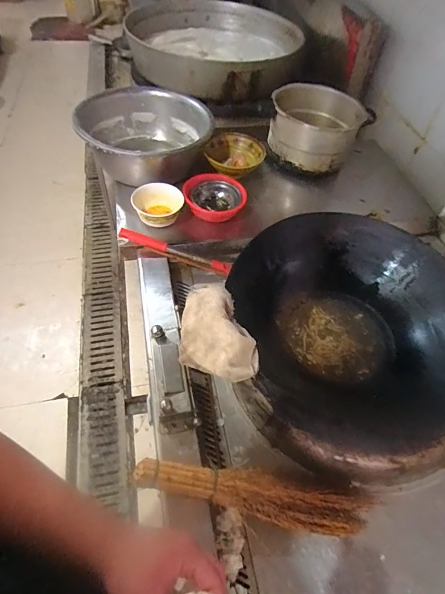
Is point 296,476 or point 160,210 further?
point 160,210

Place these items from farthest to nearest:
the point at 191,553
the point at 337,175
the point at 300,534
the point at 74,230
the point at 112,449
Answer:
the point at 74,230 → the point at 112,449 → the point at 337,175 → the point at 300,534 → the point at 191,553

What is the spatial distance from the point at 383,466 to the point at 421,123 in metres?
1.086

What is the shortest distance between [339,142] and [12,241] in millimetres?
1581

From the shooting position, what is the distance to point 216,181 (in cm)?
107.3

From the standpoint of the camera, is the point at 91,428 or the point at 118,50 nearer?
the point at 91,428

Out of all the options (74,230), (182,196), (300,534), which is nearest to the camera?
(300,534)

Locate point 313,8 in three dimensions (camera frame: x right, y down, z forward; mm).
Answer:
(396, -1254, 1582)

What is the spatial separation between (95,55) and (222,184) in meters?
1.105

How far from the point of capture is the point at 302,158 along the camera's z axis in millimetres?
1151

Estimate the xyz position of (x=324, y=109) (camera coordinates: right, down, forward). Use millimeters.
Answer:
(335, -615, 1195)

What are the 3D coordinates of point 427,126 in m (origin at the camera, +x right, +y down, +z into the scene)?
(0.655, -0.546, 1.162)

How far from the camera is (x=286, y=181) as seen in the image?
3.911 ft

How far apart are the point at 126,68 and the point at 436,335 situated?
1.652 metres

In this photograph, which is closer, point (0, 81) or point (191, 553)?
point (191, 553)

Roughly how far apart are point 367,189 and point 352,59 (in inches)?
19.55

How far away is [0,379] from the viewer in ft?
4.867

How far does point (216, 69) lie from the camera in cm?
128.4

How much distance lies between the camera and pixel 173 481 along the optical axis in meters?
0.578

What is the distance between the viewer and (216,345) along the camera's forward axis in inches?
23.86

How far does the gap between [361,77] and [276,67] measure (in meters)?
0.325

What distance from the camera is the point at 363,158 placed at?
48.79 inches

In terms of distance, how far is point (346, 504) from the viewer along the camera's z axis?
61.2 cm
